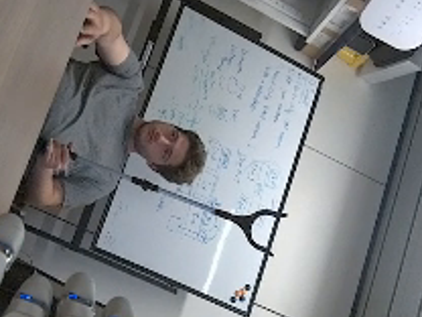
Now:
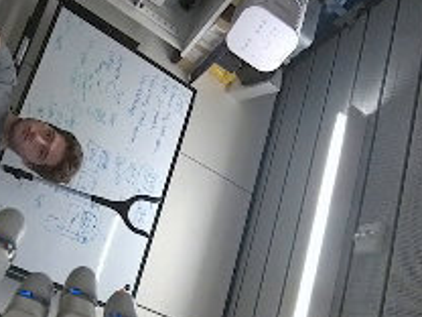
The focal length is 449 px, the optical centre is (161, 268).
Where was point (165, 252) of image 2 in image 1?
[287, 251]
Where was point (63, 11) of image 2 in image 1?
[186, 10]
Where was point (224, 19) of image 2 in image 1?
out of view
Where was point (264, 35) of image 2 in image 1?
[406, 10]
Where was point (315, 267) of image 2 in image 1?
out of view
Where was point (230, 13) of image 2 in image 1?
out of view
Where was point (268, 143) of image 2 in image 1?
[406, 128]
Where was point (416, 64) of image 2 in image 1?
out of view
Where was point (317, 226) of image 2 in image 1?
out of view
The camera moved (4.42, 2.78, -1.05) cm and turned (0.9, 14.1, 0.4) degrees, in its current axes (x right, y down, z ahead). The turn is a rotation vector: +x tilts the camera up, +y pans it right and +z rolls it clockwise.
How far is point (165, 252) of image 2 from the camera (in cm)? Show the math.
Match in image 1: (287, 251)
Lens distortion: small
Without the rotation = (287, 251) rotated by (-0.9, -14.1, -0.4) degrees = (173, 258)
Parallax in x = 173 − 165 = 8 px, too small to triangulate
Depth ≈ 253.1 cm
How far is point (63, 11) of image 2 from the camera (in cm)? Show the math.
Match in image 1: (186, 10)
Lens distortion: small, but non-square pixels can throw off triangulation
Depth ≈ 214.3 cm
